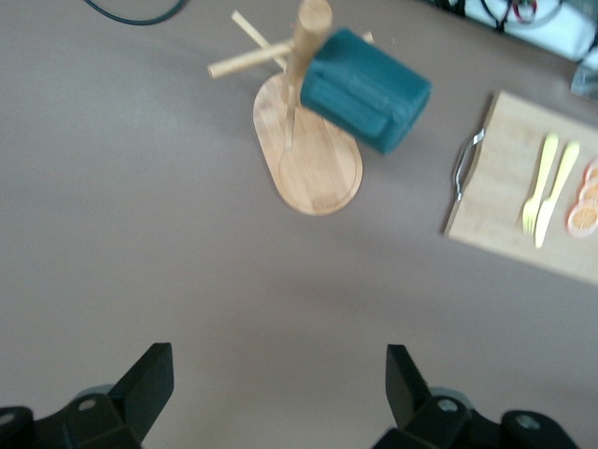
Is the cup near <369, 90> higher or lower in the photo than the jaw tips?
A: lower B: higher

B: higher

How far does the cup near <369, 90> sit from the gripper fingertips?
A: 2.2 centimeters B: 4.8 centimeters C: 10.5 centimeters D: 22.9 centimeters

D: 22.9 centimeters

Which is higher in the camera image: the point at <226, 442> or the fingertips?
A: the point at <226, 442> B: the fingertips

B: the fingertips

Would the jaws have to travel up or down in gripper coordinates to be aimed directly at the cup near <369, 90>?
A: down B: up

B: up

